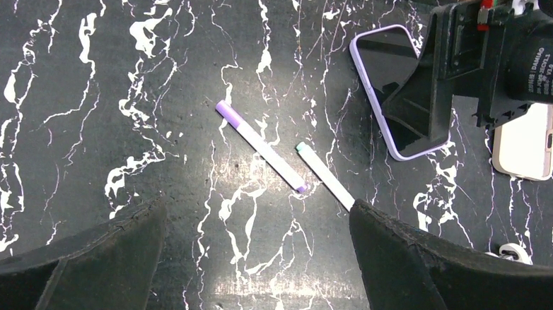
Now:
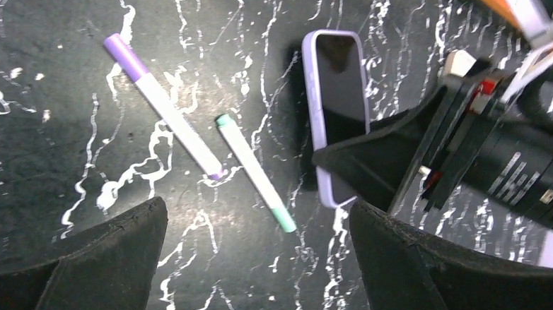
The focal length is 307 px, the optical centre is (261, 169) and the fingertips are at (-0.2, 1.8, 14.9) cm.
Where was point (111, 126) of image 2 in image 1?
[224, 160]
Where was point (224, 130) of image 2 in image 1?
[302, 154]
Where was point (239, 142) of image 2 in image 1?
[316, 162]
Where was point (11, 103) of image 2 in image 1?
[166, 153]
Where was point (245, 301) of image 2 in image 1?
[344, 303]
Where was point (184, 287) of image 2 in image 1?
[288, 286]
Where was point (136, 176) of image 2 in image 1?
[243, 194]
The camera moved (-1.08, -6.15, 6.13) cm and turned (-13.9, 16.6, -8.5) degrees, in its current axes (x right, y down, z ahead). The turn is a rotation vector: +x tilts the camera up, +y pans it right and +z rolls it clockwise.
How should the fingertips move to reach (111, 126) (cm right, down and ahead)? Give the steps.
Match in image 1: (224, 160)
Lens distortion: small
With the camera's turn undone = (224, 160) rotated by (13.9, -16.6, 8.5) degrees = (132, 66)
Disparity in y = 66 - 126 = -60 px
Pixels from centre = 66 - 169 = -103 px
Depth = (focal length * move down - pixels from centre * move ahead) / disparity = (307 * (-6.15) - (-103) * 6.13) / (-60) = (-1888.05 - (-631.39)) / (-60) = -1256.66 / (-60) = 20.9 cm
Right of the camera: about -10.4 cm
Down from the camera: about -3.0 cm
Offset = (right, down, depth) - fingertips = (-10.4, -3.0, 20.9) - (-0.2, 1.8, 14.9) = (-10.2, -4.8, 6.0) cm
Between the fingers? no
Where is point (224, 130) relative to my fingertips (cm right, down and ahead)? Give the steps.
Match in image 1: (302, 154)
Lens distortion: small
With the camera's turn undone = (302, 154) rotated by (13.9, -16.6, 8.5) degrees = (220, 76)
Disparity in y = 76 - 130 = -54 px
Pixels from centre = 76 - 169 = -93 px
Depth = (focal length * move down - pixels from centre * move ahead) / disparity = (307 * (-6.15) - (-93) * 6.13) / (-54) = (-1888.05 - (-570.09)) / (-54) = -1317.96 / (-54) = 24.4 cm
Right of the camera = (x - centre x) * depth / focal length = (224 - 261) * 24.4 / 307 = -2.9 cm
Down from the camera = (y - centre y) * depth / focal length = (130 - 169) * 24.4 / 307 = -3.1 cm
Offset = (right, down, depth) - fingertips = (-2.9, -3.1, 24.4) - (-0.2, 1.8, 14.9) = (-2.7, -4.9, 9.5) cm
Between the fingers? no
